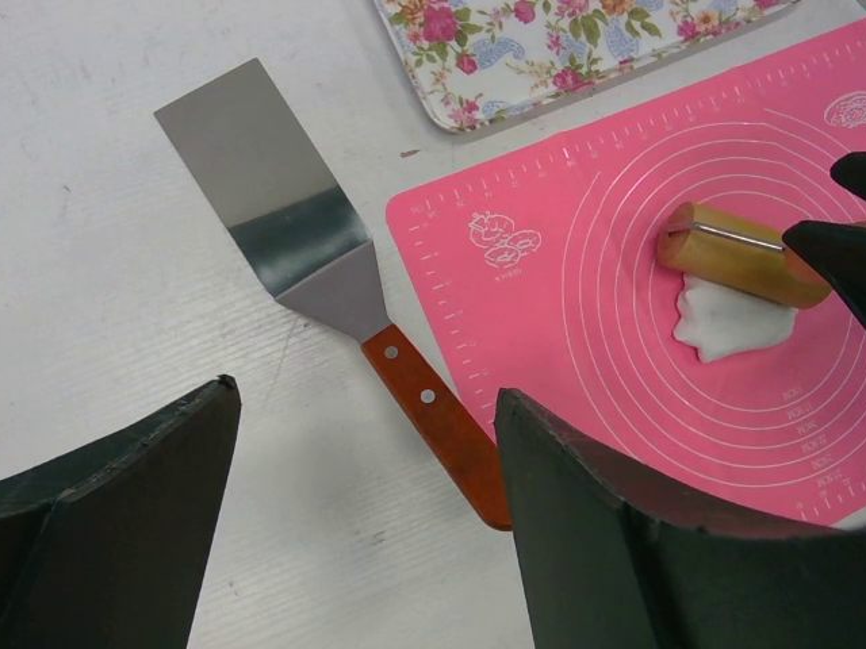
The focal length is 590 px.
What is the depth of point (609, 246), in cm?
37.2
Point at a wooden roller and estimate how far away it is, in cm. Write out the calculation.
Pixel: (715, 246)
Opposite edges: (736, 288), (758, 223)
Apparent span = √((758 − 736)² + (288 − 223)²) = 69 px
Actual span ≈ 4.0 cm
Distance from the camera = focal length × actual span / apparent span = 590 × 4.0 / 69 = 34.2 cm
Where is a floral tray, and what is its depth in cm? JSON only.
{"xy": [495, 54], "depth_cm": 37.0}
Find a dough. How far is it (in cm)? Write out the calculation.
Pixel: (731, 323)
Opposite edges: (681, 314), (777, 344)
Apparent span = √((777 − 681)² + (344 − 314)²) = 101 px
Actual span ≈ 6.5 cm
Distance from the camera = focal length × actual span / apparent span = 590 × 6.5 / 101 = 38.0 cm
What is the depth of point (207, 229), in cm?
34.3
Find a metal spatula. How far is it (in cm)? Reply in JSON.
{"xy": [233, 129], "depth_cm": 34.9}
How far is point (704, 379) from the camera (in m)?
0.37
